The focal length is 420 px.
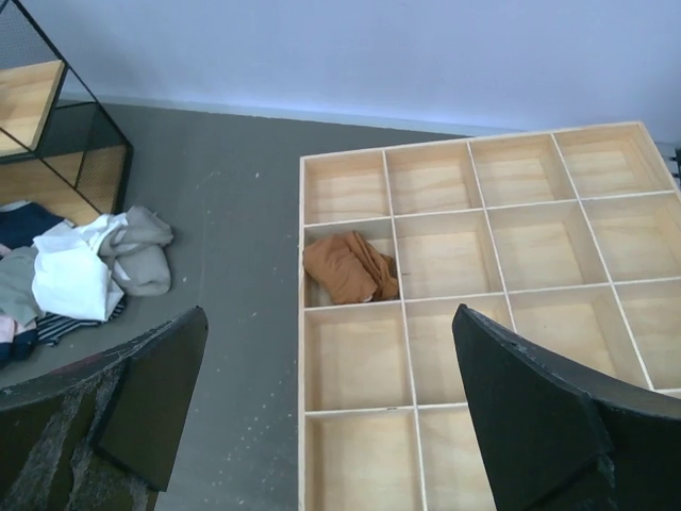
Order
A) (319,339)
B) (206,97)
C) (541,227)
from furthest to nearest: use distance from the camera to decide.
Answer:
(206,97) > (541,227) > (319,339)

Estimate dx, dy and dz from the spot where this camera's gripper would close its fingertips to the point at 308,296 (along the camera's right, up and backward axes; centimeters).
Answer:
(-3.4, -2.3, -33.2)

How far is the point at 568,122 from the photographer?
1.922 ft

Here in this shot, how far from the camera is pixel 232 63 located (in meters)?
0.636

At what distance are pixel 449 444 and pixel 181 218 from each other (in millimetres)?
455

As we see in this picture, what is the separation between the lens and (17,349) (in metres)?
0.505

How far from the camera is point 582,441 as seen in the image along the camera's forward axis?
7.3cm

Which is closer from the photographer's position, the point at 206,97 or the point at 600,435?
the point at 600,435

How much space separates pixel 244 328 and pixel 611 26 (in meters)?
0.548

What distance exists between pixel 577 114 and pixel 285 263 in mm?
450

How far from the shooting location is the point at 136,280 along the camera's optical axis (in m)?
0.536

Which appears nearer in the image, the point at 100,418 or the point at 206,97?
the point at 100,418

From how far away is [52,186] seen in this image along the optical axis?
638 millimetres

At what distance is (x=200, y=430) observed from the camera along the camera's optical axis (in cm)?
45.6

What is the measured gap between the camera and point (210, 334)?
20.02 inches

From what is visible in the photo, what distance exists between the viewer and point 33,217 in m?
0.587

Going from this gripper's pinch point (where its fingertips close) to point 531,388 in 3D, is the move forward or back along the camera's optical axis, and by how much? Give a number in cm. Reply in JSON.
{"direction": "back", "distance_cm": 5.7}

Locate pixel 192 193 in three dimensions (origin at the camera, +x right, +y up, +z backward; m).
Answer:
(-0.221, 0.098, -0.619)

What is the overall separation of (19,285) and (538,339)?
2.107 feet

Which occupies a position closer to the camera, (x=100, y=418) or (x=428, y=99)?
(x=100, y=418)

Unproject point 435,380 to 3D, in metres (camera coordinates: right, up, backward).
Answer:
(0.103, -0.131, -0.450)

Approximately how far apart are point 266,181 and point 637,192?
1.619 ft

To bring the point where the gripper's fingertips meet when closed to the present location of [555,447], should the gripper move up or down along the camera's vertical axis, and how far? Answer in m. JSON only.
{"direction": "down", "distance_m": 0.017}

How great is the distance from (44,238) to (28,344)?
13.4 cm

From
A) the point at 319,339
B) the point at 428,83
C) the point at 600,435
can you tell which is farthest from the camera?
the point at 428,83

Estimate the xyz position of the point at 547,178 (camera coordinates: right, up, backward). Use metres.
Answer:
(0.272, 0.106, -0.543)

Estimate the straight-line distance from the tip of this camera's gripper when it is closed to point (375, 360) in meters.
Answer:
0.334
